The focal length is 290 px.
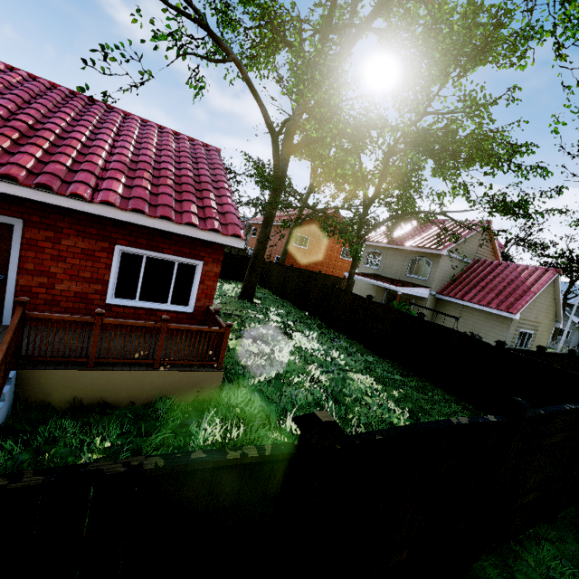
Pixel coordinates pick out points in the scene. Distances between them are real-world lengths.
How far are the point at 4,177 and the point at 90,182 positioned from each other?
4.26 ft

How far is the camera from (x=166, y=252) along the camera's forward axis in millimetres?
7219

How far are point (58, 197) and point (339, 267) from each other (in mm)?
33228

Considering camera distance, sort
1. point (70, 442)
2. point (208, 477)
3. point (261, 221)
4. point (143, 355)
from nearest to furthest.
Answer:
1. point (208, 477)
2. point (70, 442)
3. point (143, 355)
4. point (261, 221)

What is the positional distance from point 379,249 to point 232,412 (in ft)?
74.2

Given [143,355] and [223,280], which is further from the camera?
[223,280]

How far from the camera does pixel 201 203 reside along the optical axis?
7.72 metres

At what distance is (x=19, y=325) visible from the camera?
4645 mm

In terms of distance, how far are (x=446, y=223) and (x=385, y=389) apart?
19.5 metres

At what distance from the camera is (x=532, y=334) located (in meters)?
19.1

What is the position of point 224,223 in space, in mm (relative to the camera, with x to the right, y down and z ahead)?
(-1670, -1693, 7473)

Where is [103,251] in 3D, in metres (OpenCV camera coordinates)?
(-4.24, -0.86, 6.61)

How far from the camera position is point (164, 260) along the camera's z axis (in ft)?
23.8

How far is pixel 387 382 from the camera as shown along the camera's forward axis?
33.2 feet

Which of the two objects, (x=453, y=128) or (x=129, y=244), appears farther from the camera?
(x=453, y=128)

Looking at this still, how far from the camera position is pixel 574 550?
4.75 meters

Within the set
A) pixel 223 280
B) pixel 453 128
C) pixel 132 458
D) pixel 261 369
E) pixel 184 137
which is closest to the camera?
pixel 132 458

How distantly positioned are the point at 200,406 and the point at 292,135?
1624 centimetres

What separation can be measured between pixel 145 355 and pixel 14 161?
4417 mm

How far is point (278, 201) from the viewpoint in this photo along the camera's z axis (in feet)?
58.7

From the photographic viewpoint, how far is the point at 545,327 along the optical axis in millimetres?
19672

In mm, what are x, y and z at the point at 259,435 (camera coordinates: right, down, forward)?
(-573, 2764, 5477)

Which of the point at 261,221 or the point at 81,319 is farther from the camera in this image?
the point at 261,221
